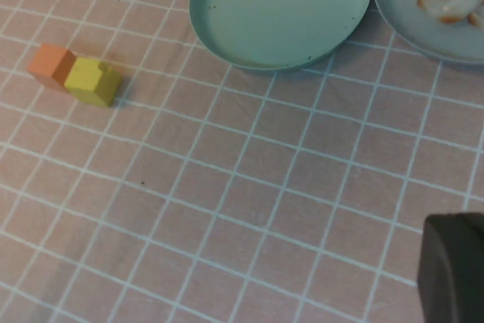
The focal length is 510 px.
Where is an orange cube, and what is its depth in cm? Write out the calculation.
Location: (53, 60)
Edge pixels: (45, 86), (56, 45)
Span in pixels = √((56 - 45)² + (86 - 45)²) = 42 px
Real span ≈ 4.4 cm
Distance = focal length × real span / span in pixels = 510 × 4.4 / 42 = 53.4 cm
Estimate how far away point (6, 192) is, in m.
0.501
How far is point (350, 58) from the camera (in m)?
0.486
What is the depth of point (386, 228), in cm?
41.1
